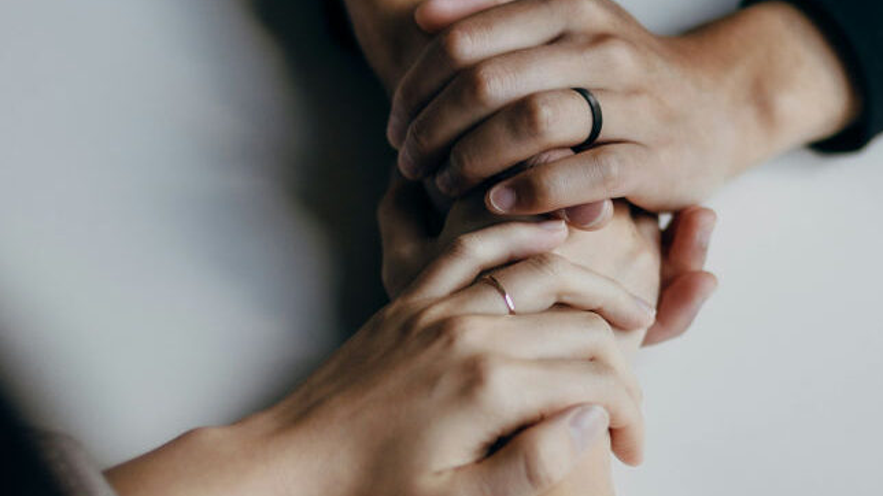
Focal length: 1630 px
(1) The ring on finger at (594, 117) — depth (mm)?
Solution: I'd estimate 595mm.
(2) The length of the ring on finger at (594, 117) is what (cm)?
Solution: around 2.0cm
